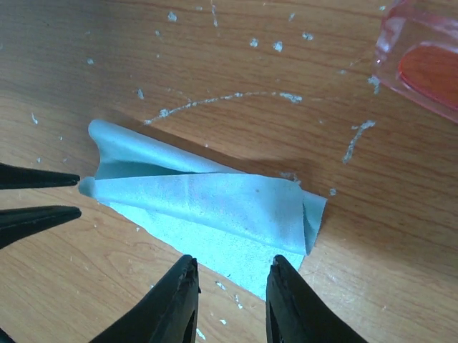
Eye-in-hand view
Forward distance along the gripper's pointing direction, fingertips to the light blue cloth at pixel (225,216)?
About 0.041 m, forward only.
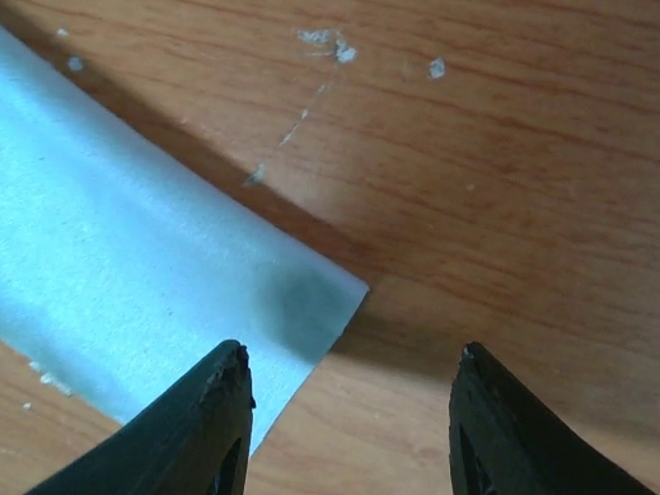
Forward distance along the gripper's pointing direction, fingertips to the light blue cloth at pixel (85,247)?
About 0.024 m, forward only.
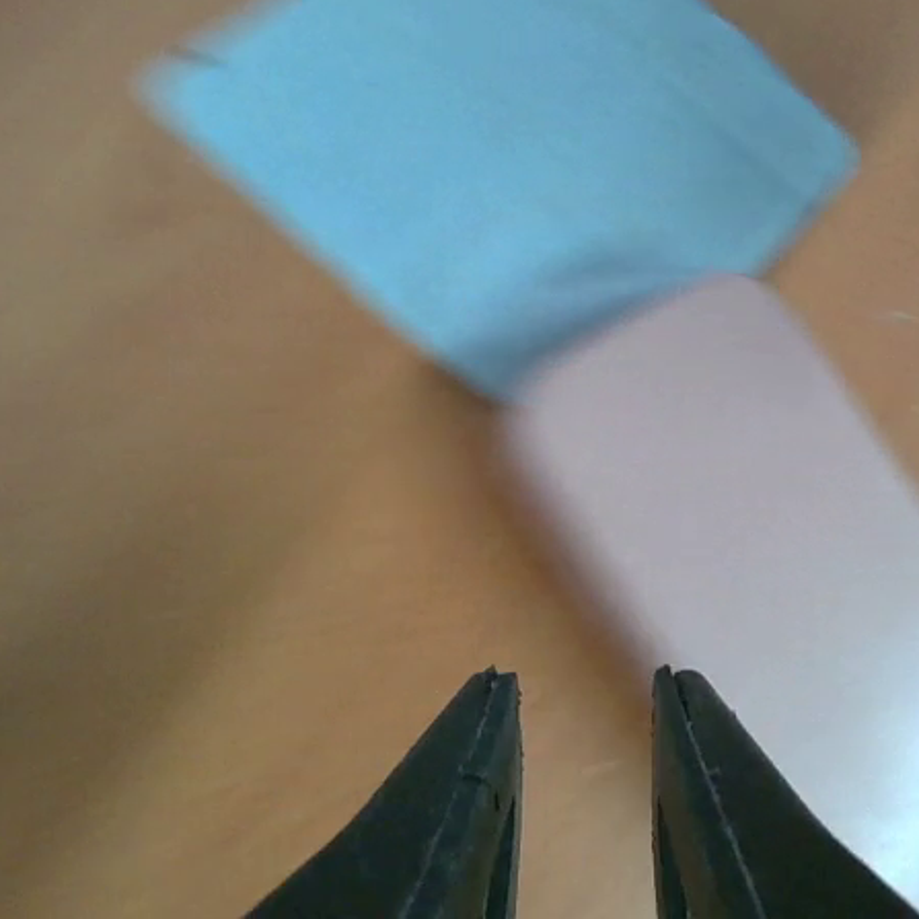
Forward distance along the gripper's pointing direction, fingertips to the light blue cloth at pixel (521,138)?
About 0.149 m, forward only.
